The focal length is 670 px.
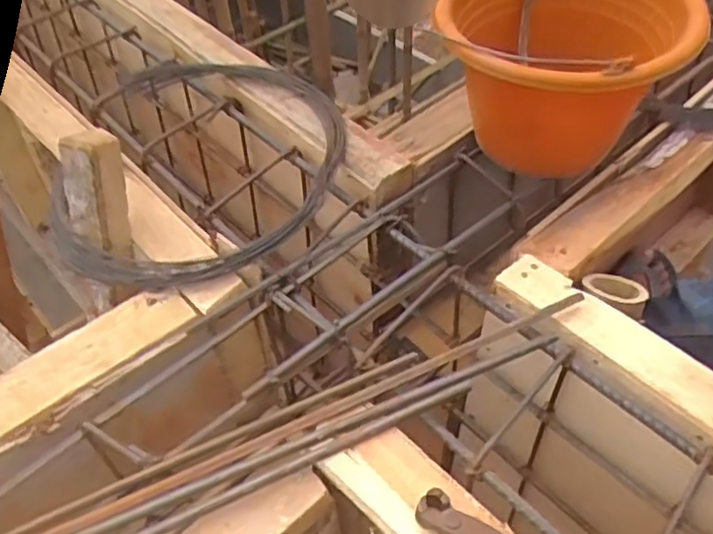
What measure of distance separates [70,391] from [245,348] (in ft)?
0.705

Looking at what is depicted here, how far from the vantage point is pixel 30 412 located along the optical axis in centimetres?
55.3

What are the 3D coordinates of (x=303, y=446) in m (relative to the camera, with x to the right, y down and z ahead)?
(-0.042, 0.142, 0.524)

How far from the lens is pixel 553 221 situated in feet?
2.382

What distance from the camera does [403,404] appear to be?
0.553 metres

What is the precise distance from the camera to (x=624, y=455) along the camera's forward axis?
0.656 metres

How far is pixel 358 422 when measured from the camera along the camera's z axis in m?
0.540

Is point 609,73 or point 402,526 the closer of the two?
point 402,526

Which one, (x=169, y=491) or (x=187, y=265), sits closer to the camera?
(x=169, y=491)

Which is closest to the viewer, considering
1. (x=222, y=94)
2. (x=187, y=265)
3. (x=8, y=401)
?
(x=8, y=401)

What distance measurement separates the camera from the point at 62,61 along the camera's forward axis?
1.142 meters

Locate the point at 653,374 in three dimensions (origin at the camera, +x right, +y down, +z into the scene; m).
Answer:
(0.258, 0.093, 0.577)

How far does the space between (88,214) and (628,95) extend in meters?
0.504

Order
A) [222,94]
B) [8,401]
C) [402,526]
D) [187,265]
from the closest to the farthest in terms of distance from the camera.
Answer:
[402,526], [8,401], [187,265], [222,94]

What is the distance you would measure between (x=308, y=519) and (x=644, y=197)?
0.481m

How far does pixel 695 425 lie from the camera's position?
55.4 cm

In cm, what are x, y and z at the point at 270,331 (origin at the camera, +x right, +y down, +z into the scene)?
(-9.5, 7.1, 73.3)

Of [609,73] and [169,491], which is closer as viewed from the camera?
[169,491]

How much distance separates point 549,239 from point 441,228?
207 mm

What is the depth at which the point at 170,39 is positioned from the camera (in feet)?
2.874

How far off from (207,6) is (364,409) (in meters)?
2.149

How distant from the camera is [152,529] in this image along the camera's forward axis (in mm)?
489

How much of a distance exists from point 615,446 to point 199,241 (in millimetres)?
460
